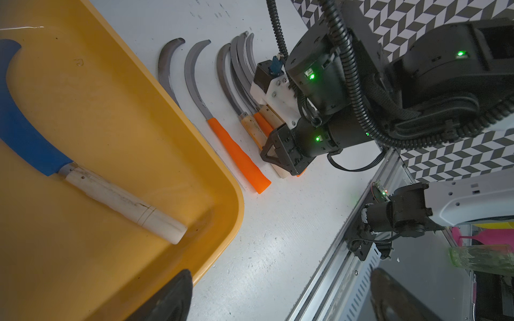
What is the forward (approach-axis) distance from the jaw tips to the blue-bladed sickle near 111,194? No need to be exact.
About 9 cm along the axis.
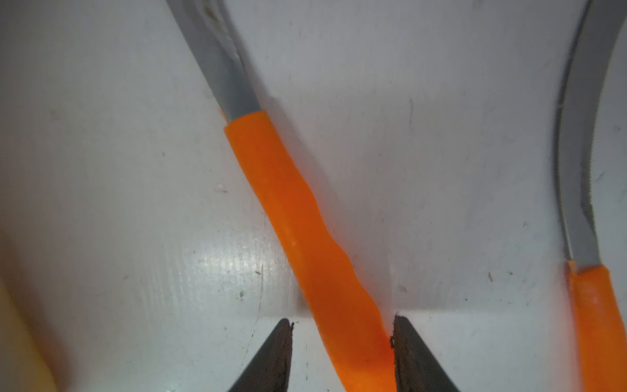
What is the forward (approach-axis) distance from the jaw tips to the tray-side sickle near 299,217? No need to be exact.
About 1 cm along the axis.
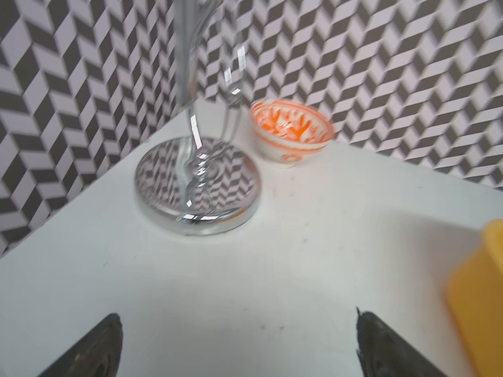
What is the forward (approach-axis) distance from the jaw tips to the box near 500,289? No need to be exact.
About 5 cm along the axis.
